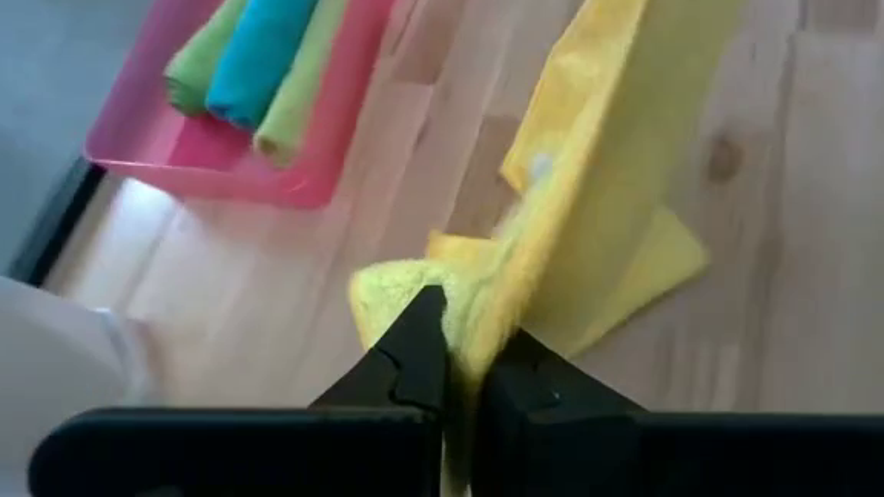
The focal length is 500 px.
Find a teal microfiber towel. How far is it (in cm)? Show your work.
Location: (263, 45)
Opposite edges: (239, 19), (299, 47)
Size in the image = √((299 − 239)² + (47 − 19)²) = 66 px
True size ≈ 4.9 cm
Depth = focal length × true size ÷ size in the image = 500 × 4.9 ÷ 66 = 37.1 cm
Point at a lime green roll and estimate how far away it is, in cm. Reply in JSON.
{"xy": [284, 126], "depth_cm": 34.8}
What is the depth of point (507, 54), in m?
0.37
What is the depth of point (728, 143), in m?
0.30
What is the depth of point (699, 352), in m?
0.26
